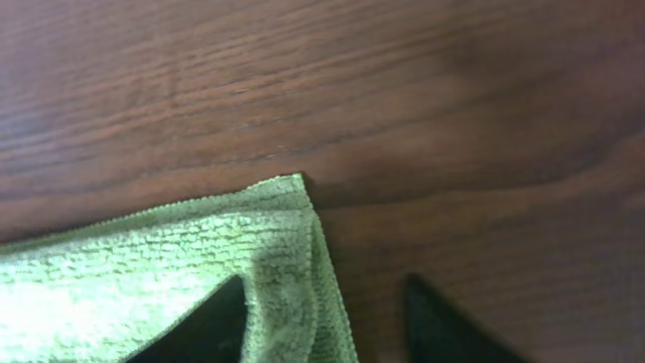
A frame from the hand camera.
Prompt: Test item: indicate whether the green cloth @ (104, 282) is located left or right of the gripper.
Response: Left

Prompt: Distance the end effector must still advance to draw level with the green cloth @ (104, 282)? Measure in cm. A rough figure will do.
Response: 2 cm

